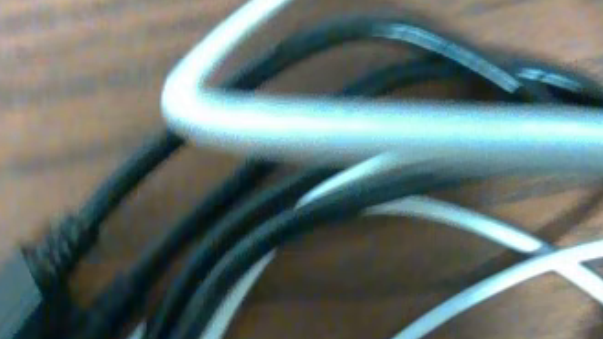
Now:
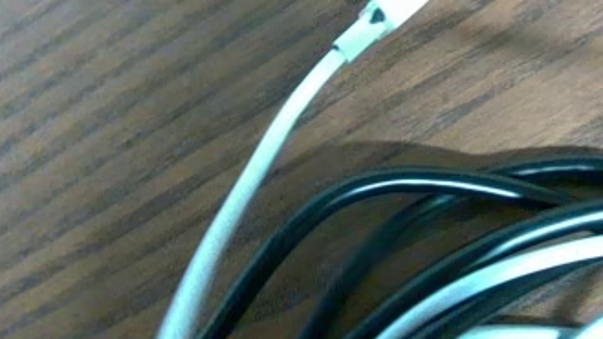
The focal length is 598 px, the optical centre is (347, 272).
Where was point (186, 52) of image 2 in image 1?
out of view
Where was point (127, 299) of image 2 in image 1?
[112, 75]
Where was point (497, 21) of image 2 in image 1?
out of view
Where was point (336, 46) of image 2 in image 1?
out of view
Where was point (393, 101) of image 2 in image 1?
out of view
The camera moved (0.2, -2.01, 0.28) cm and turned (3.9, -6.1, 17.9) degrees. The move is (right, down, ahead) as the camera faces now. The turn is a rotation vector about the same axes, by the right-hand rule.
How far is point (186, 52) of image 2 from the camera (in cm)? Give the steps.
Same point in image 1: out of view, so can't triangulate
Depth ≈ 11.2 cm
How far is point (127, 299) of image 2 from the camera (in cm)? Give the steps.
Same point in image 1: (112, 75)
Lens distortion: small
With the camera's turn undone = (112, 75) rotated by (-3.9, 6.1, -17.9) degrees = (145, 192)
Shift in y = 192 - 299 = -107 px
Pixels from centre = 192 - 272 = -80 px
Depth = (focal length * move down - pixels from centre * move ahead) / shift = (598 * (-2.01) - (-80) * 0.28) / (-107) = (-1201.98 - (-22.4)) / (-107) = -1179.58 / (-107) = 11.0 cm
